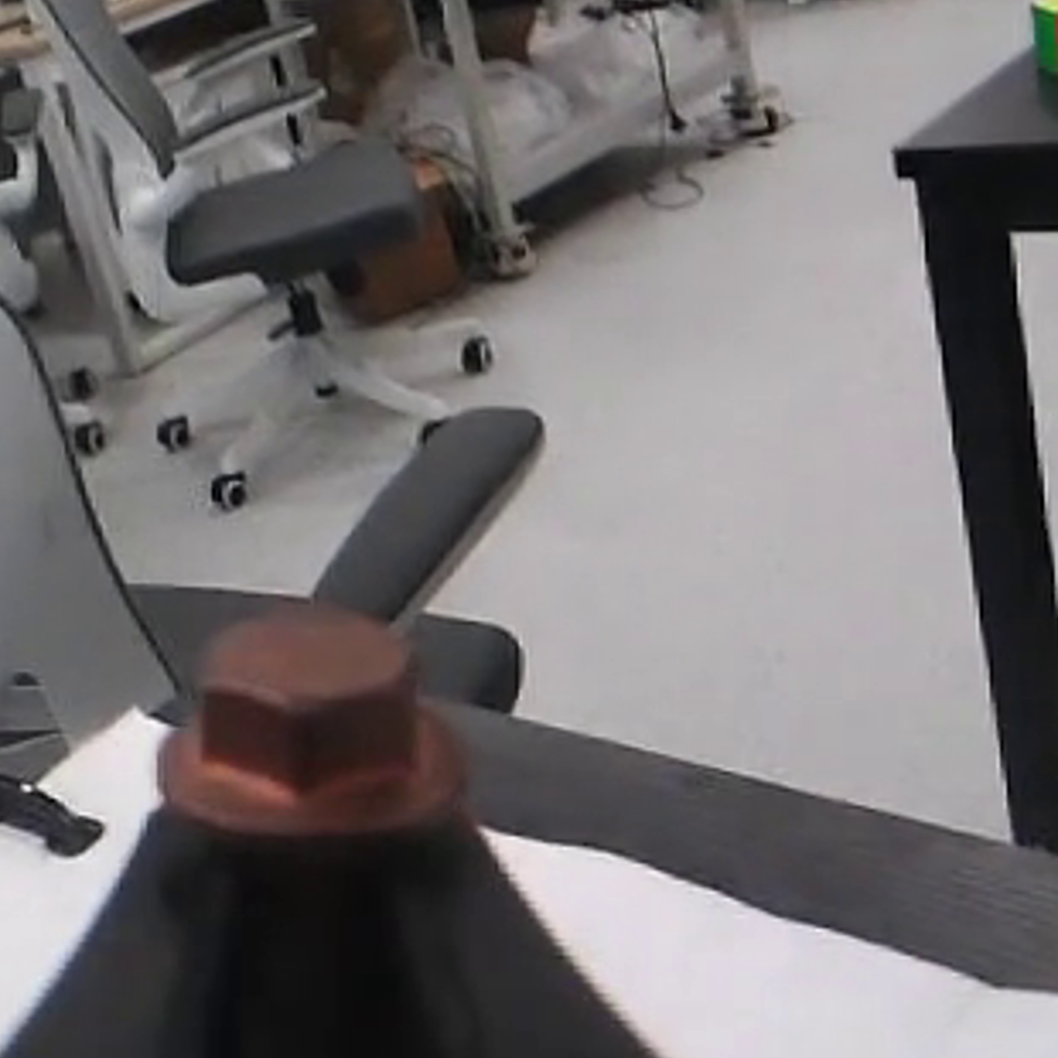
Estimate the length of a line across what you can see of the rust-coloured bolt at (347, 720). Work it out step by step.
True size: about 1.6 cm
Edge pixels: (192, 720), (438, 720)
Size in the image = 438 - 192 = 246 px
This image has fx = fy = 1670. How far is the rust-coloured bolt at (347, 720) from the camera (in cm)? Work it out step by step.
Distance from the camera = focal length * true size / size in the image = 1670 * 1.6 / 246 = 10.9 cm
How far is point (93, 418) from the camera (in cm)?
329.8
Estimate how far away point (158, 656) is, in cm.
108.3
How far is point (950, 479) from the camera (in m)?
2.267
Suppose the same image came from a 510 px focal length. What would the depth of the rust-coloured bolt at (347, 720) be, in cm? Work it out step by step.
Distance from the camera = focal length * true size / size in the image = 510 * 1.6 / 246 = 3.3 cm
